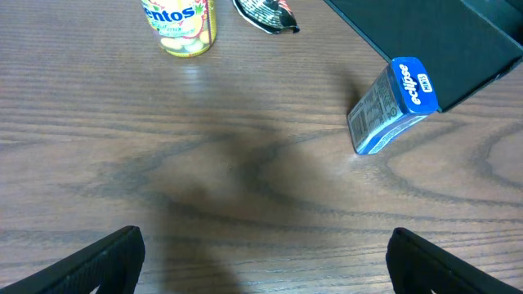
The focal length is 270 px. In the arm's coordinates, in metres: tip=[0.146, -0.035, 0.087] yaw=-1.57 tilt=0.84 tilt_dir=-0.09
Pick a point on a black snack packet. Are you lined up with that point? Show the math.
Black snack packet: at (267, 13)
Going straight down, the gripper lands at: (245, 247)
Gap right in the picture ≈ 0.012 m
Gap up in the picture ≈ 0.210 m
Picture right, in the arm's axes = (cos(yaw), sin(yaw)) = (cos(-1.57), sin(-1.57)) = (0.001, -1.000)
Picture up, in the arm's axes = (-sin(yaw), cos(yaw)) = (1.000, 0.001)
Move = gap right × picture right + gap up × picture up = 0.012 × (0.001, -1.000) + 0.210 × (1.000, 0.001) = (0.210, -0.012) m
Target = tip + move = (0.146, -0.035) + (0.210, -0.012) = (0.356, -0.047) m
Distance to move = √(0.210² + (-0.012)²) = 0.210 m
Lined up (within 0.02 m)? 0.210 ≥ 0.02, so no
